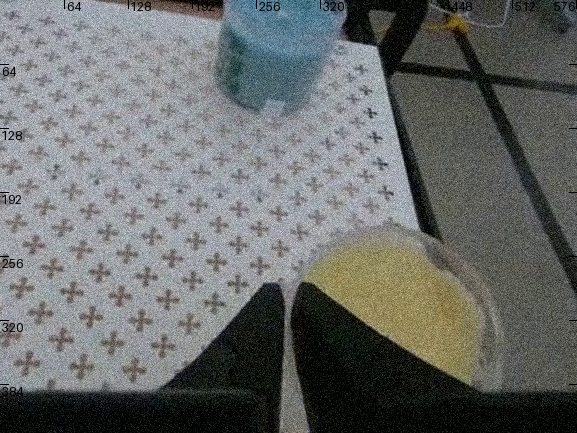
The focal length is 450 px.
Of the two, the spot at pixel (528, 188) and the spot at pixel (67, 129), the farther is the spot at pixel (528, 188).
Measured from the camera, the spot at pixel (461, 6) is 2.3 metres away.
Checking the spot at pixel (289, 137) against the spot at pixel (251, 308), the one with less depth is the spot at pixel (251, 308).
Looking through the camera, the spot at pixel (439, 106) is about 1.8 metres away.
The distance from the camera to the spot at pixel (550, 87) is 2.1 metres.
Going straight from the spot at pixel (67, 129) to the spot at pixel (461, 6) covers 2.5 metres.
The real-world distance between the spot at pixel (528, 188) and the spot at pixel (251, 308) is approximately 1.8 metres.
